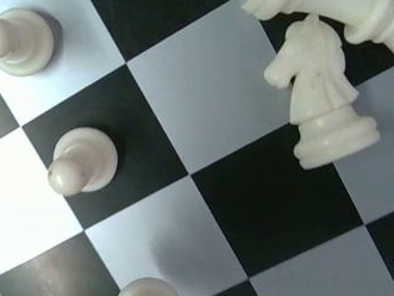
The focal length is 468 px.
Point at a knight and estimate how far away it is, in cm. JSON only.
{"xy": [328, 97], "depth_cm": 9.8}
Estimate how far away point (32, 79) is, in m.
0.116
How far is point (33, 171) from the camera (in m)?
0.121
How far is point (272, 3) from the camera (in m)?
0.090
